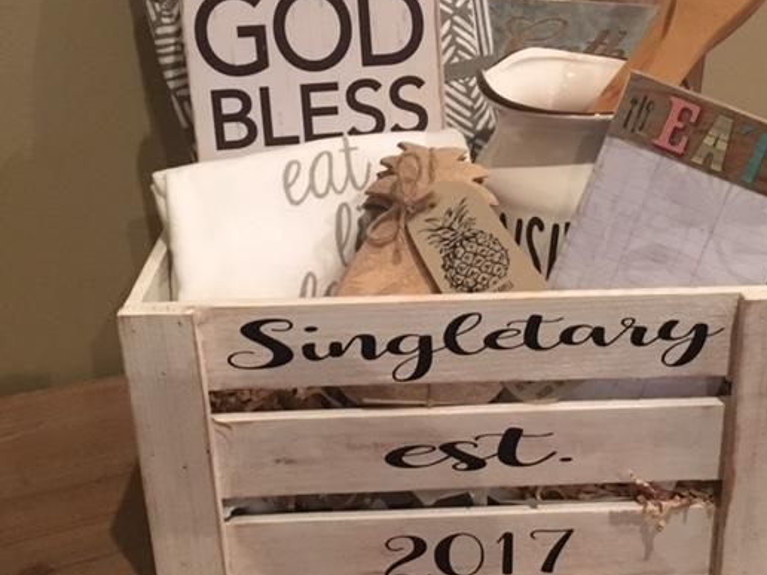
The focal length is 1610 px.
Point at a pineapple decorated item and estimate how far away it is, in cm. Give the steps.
Pixel: (428, 250)
Opposite edges: (422, 404), (434, 149)
Size in pixels = sqrt((434 - 422)**2 + (404 - 149)**2) = 255 px
True size ~ 15.7 cm
Distance from the camera = focal length * true size / size in pixels = 1610 * 15.7 / 255 = 99.1 cm
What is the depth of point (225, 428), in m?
0.955
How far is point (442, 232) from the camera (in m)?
0.985
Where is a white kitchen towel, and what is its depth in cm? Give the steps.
Pixel: (274, 216)
Opposite edges: (173, 257), (461, 135)
Size in pixels = sqrt((461 - 173)**2 + (257 - 135)**2) = 313 px
True size ~ 19.9 cm
Distance from the camera = focal length * true size / size in pixels = 1610 * 19.9 / 313 = 102.4 cm
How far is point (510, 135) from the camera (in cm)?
102.9
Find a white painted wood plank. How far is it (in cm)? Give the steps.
Pixel: (468, 338)
Opposite edges: (201, 346), (732, 329)
Size in pixels = sqrt((732 - 201)**2 + (346 - 329)**2) = 531 px
True size ~ 30.9 cm
Distance from the camera = focal length * true size / size in pixels = 1610 * 30.9 / 531 = 93.7 cm
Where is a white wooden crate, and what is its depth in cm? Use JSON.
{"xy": [416, 439], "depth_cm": 95.8}
